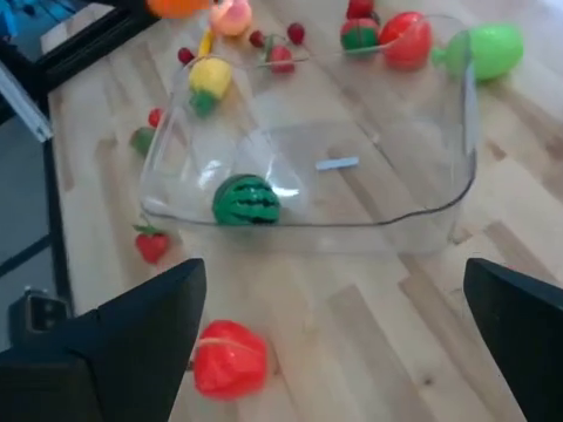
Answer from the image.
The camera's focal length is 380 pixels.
**Question:** Point (290, 215) is less than 600 mm from camera, true? (Y/N)
**Answer:** Y.

**Question:** How far does the camera sit from point (12, 181)?
**Answer:** The camera is 613 mm from point (12, 181).

**Question:** depth from camera for point (106, 279)
**Answer:** About 429 mm.

**Question:** Any idea how far point (533, 292) is from point (99, 328)?
**Answer:** My estimate is 89 mm.

**Question:** From this vantage point, how far off is point (483, 300)?
**Answer:** It's 101 mm away.

**Question:** How much greater is the camera distance to point (490, 106) than to point (533, 292)?
**Answer:** My estimate is 264 mm.

**Question:** What's the as-the-crow-flies distance from point (290, 215) to point (106, 279)?
**Answer:** Estimated: 217 mm.

**Question:** I'd like the distance from the camera to point (99, 328).
**Answer:** 67 mm or so.

